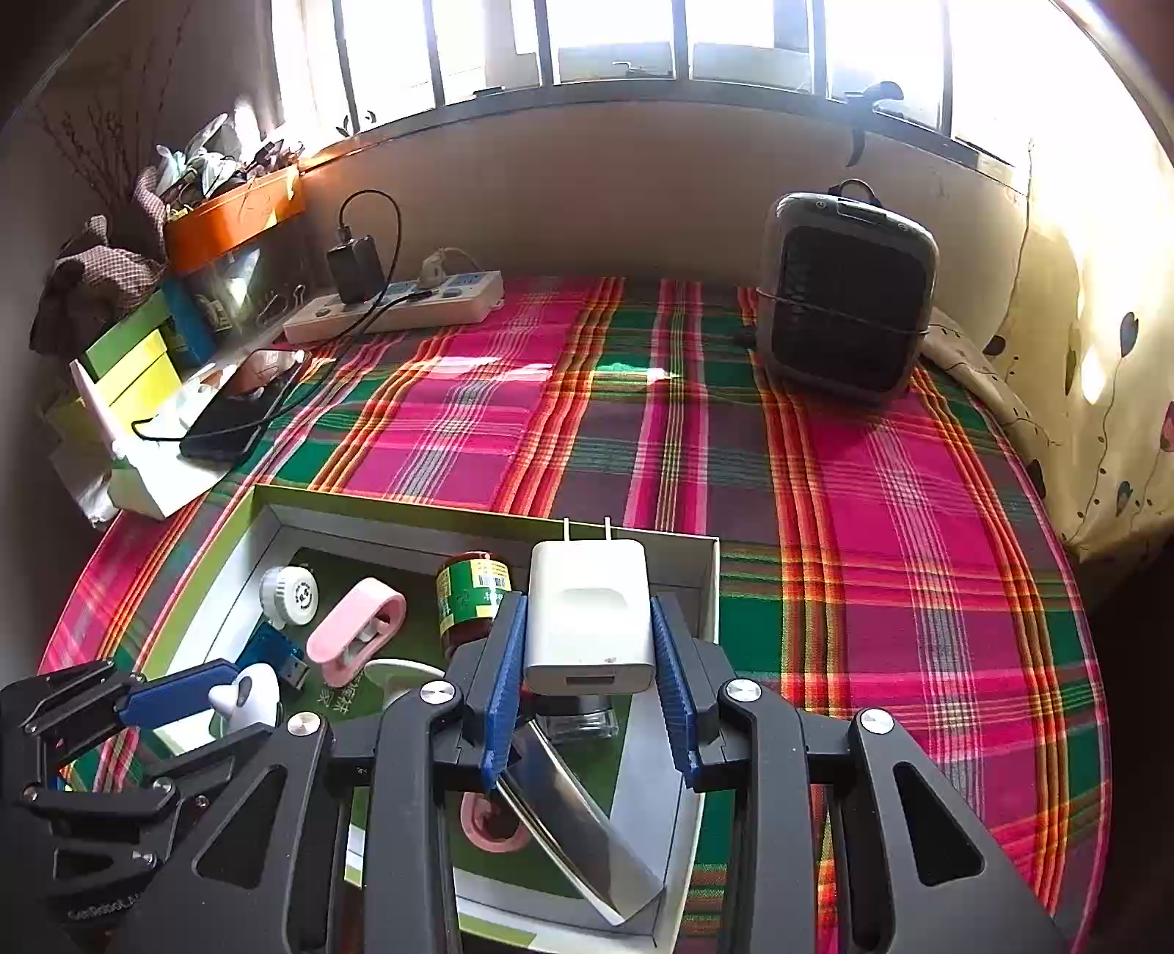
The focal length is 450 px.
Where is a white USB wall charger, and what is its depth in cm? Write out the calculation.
Pixel: (588, 621)
Opposite edges: (528, 608), (649, 606)
Size in the image = √((649 − 528)² + (608 − 606)²) = 121 px
True size ≈ 3.0 cm
Depth = focal length × true size / size in the image = 450 × 3.0 / 121 = 11.2 cm
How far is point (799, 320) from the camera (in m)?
0.24
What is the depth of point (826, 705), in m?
0.14
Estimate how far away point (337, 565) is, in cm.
20.3
